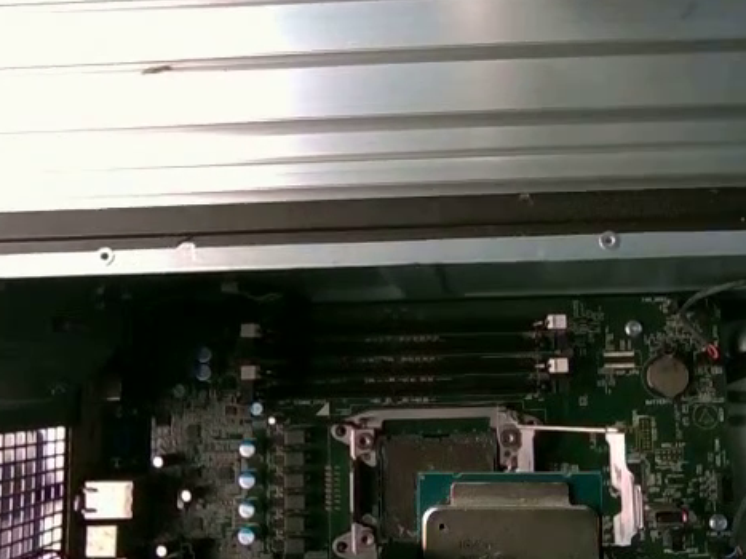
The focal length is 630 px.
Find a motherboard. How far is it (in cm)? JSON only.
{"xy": [296, 438], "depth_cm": 30.7}
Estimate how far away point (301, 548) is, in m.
0.30
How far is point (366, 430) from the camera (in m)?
0.31
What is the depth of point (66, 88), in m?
0.36
